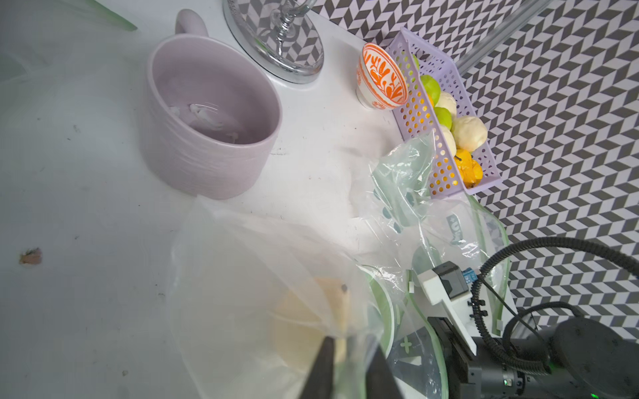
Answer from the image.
how much do we translate the arm in the plane at right angles to the fingers to target the lilac cup
[centimetres] Digits only. Use signs: + is left and up.
12.5, 7.3
From the fingertips, how far forward (along the gripper axis) is the lilac cup? [centimetres] Digits only.
18.0
